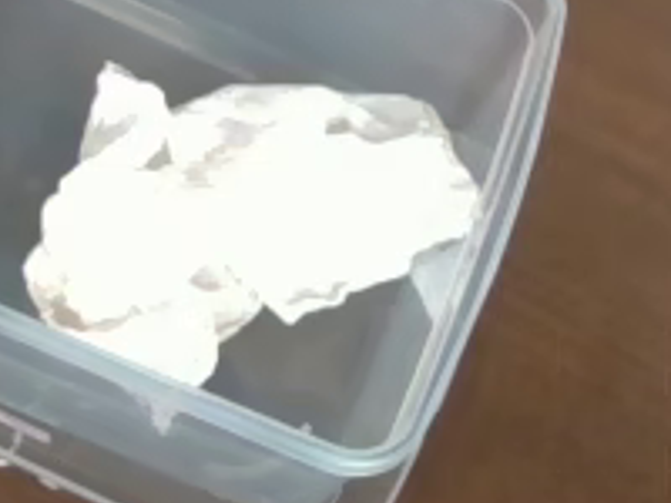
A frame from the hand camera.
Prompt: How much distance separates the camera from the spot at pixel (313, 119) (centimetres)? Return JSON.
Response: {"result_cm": 35.8}

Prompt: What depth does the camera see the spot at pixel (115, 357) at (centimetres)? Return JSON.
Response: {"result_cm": 26.4}

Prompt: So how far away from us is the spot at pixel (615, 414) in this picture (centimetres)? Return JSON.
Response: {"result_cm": 40.6}

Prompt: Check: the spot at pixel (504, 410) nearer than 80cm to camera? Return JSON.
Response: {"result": true}

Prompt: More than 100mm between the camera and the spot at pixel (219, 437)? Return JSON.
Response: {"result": true}

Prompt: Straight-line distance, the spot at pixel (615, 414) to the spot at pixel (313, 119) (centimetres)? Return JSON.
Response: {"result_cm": 15.9}

